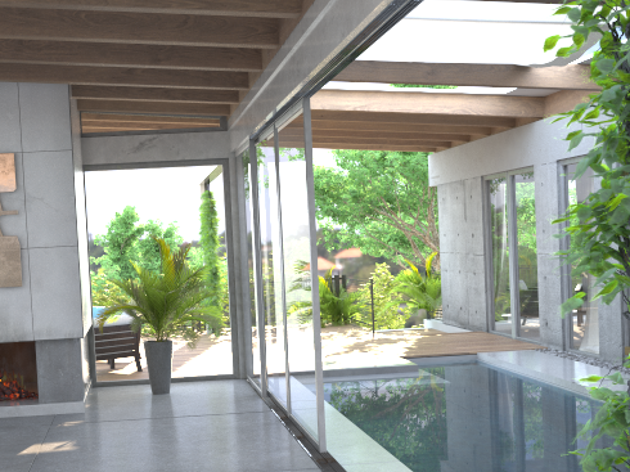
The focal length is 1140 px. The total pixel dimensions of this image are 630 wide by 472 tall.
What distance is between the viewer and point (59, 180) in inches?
450

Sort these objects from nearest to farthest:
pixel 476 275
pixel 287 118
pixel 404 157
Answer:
pixel 287 118 < pixel 476 275 < pixel 404 157

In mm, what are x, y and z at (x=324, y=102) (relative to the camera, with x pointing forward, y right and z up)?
(15337, 115, 1763)

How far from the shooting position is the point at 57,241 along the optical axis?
11.4m

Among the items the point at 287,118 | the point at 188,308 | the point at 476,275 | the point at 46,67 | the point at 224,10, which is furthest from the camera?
the point at 476,275

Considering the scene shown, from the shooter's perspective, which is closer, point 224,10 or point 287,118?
point 224,10

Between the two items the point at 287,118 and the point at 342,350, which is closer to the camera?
the point at 287,118

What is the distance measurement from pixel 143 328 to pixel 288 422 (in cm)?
391

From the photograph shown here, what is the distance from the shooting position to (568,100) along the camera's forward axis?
49.0 ft

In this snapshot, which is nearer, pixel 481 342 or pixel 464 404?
pixel 464 404

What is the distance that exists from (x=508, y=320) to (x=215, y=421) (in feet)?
26.1

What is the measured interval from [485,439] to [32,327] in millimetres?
4733

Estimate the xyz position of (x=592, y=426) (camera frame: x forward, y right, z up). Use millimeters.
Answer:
(2768, 658, -455)

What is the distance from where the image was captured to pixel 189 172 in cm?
1378

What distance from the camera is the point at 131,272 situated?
13659mm

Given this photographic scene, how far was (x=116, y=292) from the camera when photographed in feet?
44.7

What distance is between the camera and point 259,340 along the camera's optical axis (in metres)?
12.0

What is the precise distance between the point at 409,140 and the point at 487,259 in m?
2.97

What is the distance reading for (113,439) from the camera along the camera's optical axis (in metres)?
9.76

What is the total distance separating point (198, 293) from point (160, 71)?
2621 mm

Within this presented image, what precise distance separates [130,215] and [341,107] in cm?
340

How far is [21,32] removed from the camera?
335 inches

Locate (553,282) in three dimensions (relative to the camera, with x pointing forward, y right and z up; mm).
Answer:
(15400, 3129, -623)
